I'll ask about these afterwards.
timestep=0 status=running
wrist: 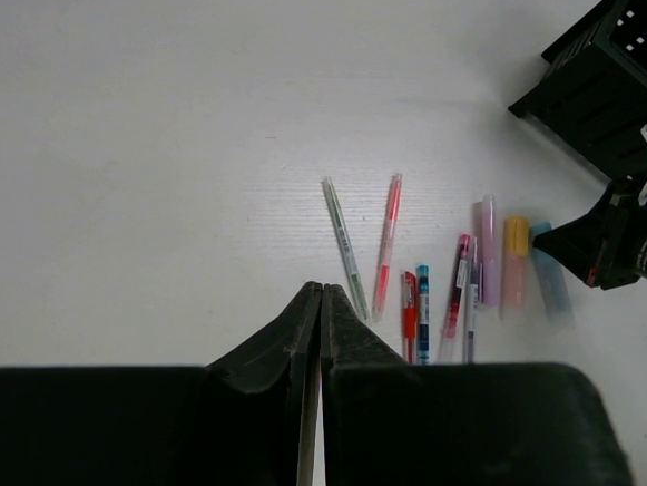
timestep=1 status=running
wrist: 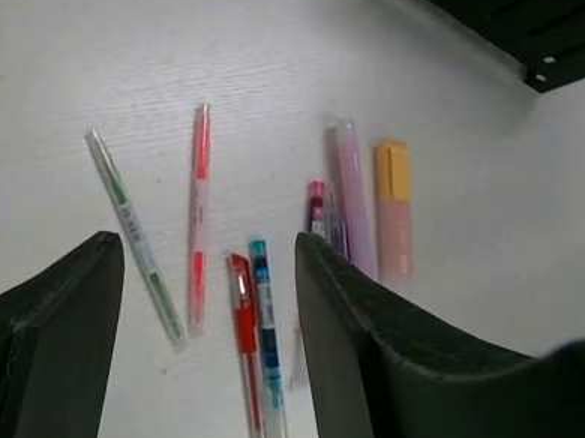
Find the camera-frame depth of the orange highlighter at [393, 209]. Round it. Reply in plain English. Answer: From the lens, the orange highlighter at [393, 209] is about 44 cm away.
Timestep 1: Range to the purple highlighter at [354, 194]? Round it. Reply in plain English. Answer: The estimated depth of the purple highlighter at [354, 194] from the camera is 42 cm.
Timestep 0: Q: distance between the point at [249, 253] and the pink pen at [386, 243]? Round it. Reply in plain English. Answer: The estimated distance from the pink pen at [386, 243] to the point at [249, 253] is 13 cm.
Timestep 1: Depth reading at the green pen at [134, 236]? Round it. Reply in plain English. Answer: The camera is separated from the green pen at [134, 236] by 37 cm.
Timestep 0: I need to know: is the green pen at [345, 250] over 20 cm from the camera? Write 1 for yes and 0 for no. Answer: 1
